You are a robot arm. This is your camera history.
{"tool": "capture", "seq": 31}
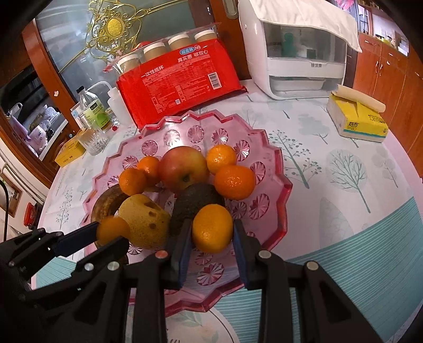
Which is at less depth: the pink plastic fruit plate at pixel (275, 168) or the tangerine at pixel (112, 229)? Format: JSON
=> {"answer": "tangerine"}
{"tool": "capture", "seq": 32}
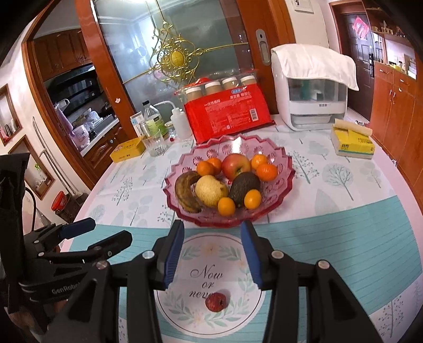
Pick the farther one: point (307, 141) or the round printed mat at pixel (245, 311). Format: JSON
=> {"answer": "point (307, 141)"}
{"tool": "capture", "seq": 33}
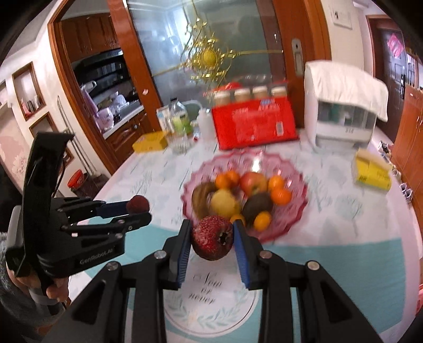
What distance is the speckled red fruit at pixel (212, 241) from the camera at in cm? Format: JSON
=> {"answer_cm": 9.8}
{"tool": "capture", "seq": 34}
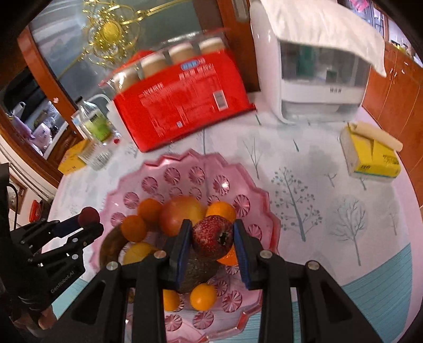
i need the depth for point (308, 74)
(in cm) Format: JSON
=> {"answer_cm": 20.3}
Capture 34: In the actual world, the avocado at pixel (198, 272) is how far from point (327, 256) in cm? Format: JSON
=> {"answer_cm": 18.5}
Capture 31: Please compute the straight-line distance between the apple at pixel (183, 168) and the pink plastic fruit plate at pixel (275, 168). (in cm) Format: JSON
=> {"answer_cm": 10.8}
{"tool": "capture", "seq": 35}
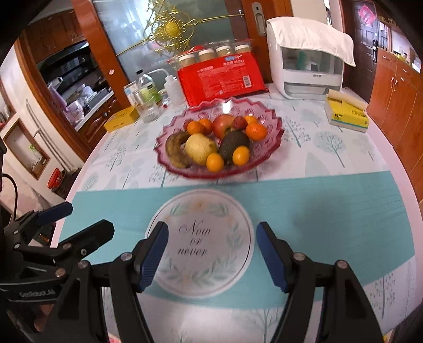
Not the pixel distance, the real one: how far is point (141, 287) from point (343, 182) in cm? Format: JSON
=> {"answer_cm": 36.1}
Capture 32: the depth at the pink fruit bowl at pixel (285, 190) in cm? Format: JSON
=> {"answer_cm": 25.0}
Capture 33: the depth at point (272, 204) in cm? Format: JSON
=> {"answer_cm": 31.6}
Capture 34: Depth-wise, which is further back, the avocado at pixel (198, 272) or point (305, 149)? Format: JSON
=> {"answer": "point (305, 149)"}
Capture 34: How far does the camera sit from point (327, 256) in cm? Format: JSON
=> {"answer_cm": 17.2}
